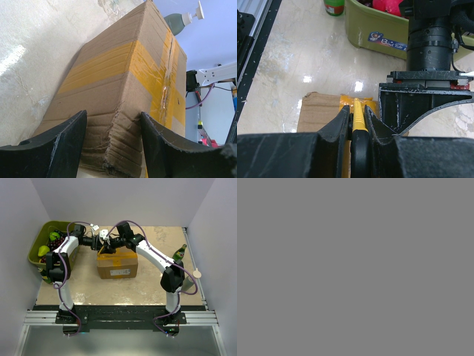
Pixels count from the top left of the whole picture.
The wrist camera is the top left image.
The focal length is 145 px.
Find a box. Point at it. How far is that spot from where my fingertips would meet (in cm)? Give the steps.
Where the fingertips would meet: at (112, 114), depth ≈ 14.8 cm
Box: at (122, 78), depth ≈ 14.5 cm
Ahead = object depth - fingertip depth = 14.5 - 14.8 = -0.3 cm
Right of the fingertips ≈ 1.0 cm
Down from the fingertips ≈ -3.7 cm
Total distance = sqrt(ahead^2 + right^2 + down^2) = sqrt((-0.3)^2 + 1.0^2 + (-3.7)^2) = 3.8 cm
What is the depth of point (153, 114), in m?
0.162
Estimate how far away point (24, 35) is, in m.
0.240
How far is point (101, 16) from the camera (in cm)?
40.1
